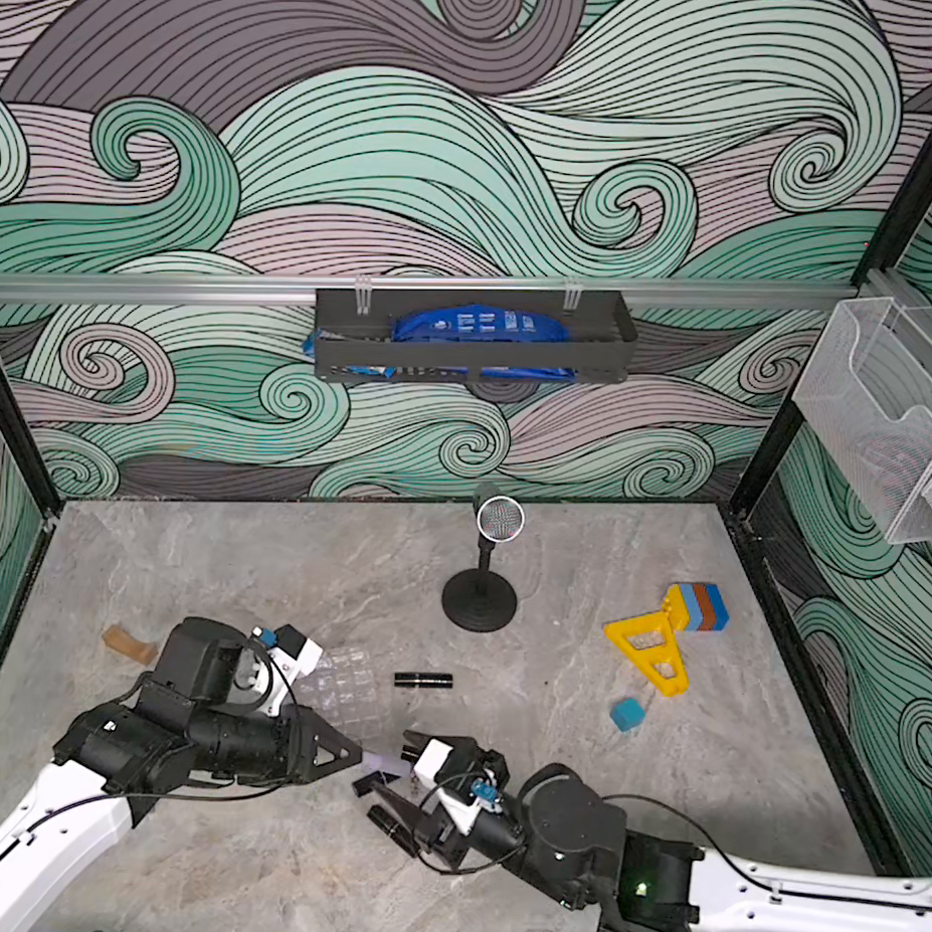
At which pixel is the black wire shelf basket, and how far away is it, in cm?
(371, 336), 95.9 cm
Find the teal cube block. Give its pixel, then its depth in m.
(627, 715), 0.972 m
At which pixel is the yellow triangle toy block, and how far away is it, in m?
(651, 640), 1.065 m
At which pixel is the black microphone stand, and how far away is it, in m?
(480, 599), 1.092 m
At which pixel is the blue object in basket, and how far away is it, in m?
(446, 325), 0.945 m
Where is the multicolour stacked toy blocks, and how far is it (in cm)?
(705, 607), 107.0 cm
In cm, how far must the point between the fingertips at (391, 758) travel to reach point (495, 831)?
12.6
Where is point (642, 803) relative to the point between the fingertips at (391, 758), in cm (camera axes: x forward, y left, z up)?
-11.0, -20.0, -0.7
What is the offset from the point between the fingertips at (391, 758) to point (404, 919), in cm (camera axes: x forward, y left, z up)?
11.3, -1.8, -21.0
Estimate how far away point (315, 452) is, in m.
1.209
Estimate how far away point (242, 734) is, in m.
0.631
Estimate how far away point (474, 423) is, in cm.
116.9
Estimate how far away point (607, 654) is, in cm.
104.5
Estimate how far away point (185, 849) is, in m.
0.862
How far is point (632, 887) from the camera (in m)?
0.574
